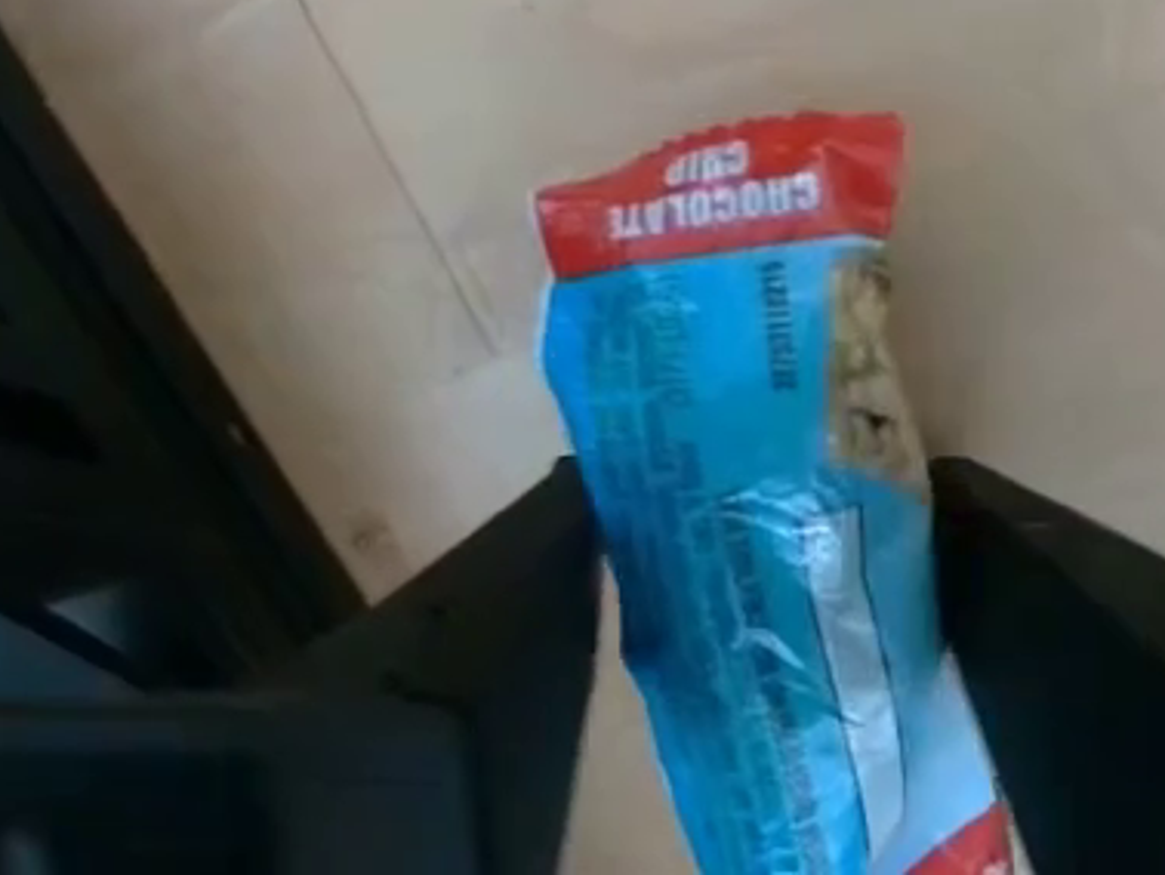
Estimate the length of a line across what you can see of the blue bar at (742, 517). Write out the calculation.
Real size ≈ 3.0 cm
Edge pixels: (601, 539), (930, 488)
Size in pixels = √((930 - 601)² + (539 - 488)²) = 333 px
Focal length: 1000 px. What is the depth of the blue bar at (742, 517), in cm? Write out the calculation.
Depth = focal length × real size / size in pixels = 1000 × 3.0 / 333 = 9.0 cm
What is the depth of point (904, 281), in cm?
10.4
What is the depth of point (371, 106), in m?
0.109
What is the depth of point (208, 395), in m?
0.121
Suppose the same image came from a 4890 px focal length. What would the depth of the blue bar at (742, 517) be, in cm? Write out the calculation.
Depth = focal length × real size / size in pixels = 4890 × 3.0 / 333 = 44.1 cm
